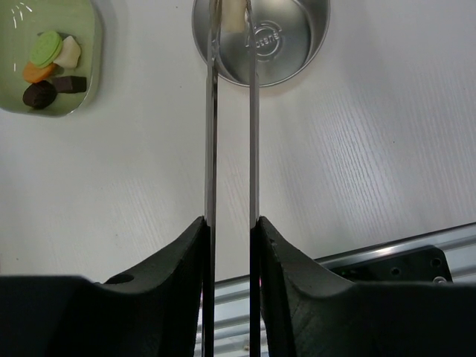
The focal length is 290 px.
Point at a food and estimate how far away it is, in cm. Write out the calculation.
Pixel: (40, 94)
Opposite edges: (29, 106), (50, 84)
Apparent size = √((50 - 29)² + (106 - 84)²) = 30 px
Actual size ≈ 3.4 cm
Distance = focal length · actual size / apparent size = 290 · 3.4 / 30 = 32.9 cm
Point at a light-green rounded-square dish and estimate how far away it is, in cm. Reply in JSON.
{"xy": [25, 18], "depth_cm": 33.2}
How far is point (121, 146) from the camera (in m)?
0.340
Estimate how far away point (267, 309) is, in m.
0.108
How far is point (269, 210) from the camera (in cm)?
32.0
